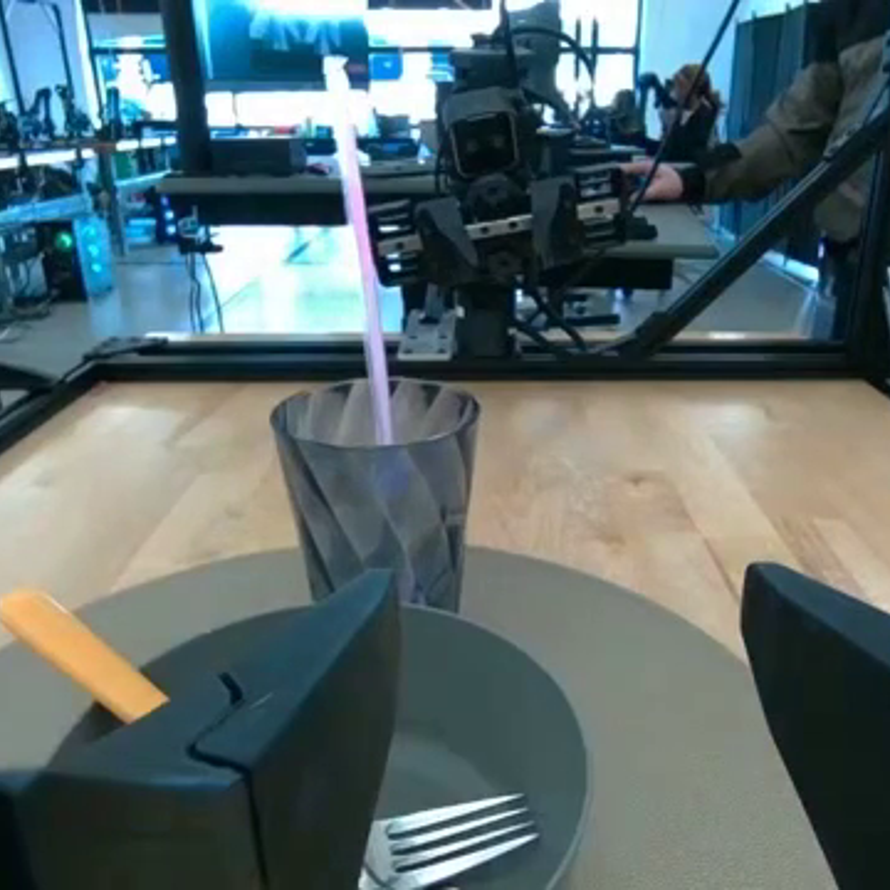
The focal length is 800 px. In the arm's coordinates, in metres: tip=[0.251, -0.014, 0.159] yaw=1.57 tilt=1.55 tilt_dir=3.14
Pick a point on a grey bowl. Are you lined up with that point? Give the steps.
Grey bowl: at (490, 740)
Going straight down, the gripper lands: below the picture
Gap right in the picture ≈ -0.010 m
Gap up in the picture ≈ 0.141 m
Picture right, in the arm's axes = (cos(yaw), sin(yaw)) = (cos(1.57), sin(1.57)) = (0.001, 1.000)
Picture up, in the arm's axes = (-sin(yaw), cos(yaw)) = (-1.000, 0.001)
Move = gap right × picture right + gap up × picture up = -0.010 × (0.001, 1.000) + 0.141 × (-1.000, 0.001) = (-0.141, -0.010) m
Target = tip + move = (0.251, -0.014) + (-0.141, -0.010) = (0.110, -0.024) m
Distance to move = √((-0.141)² + (-0.010)²) = 0.141 m
Lined up (within 0.02 m)? 0.141 ≥ 0.02, so no
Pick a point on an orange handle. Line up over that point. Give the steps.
Orange handle: at (33, 616)
Going straight down, the gripper lands: below the picture
Gap right in the picture ≈ -0.160 m
Gap up in the picture ≈ 0.128 m
Picture right, in the arm's axes = (cos(yaw), sin(yaw)) = (cos(1.57), sin(1.57)) = (0.001, 1.000)
Picture up, in the arm's axes = (-sin(yaw), cos(yaw)) = (-1.000, 0.001)
Move = gap right × picture right + gap up × picture up = -0.160 × (0.001, 1.000) + 0.128 × (-1.000, 0.001) = (-0.128, -0.160) m
Target = tip + move = (0.251, -0.014) + (-0.128, -0.160) = (0.123, -0.174) m
Distance to move = √((-0.128)² + (-0.160)²) = 0.205 m
Already lined up (within 0.02 m)? 0.205 ≥ 0.02, so no
